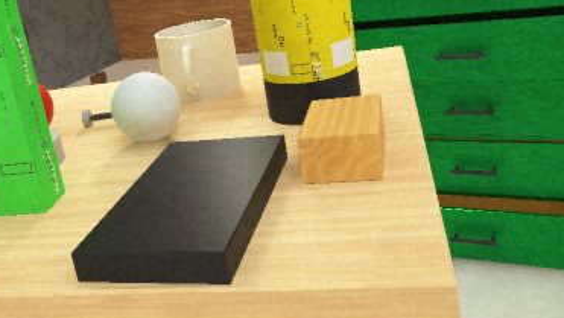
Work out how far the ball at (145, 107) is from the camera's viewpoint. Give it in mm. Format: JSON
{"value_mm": 594}

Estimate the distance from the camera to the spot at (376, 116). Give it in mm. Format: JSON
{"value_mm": 500}

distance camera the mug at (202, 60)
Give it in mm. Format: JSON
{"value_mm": 724}

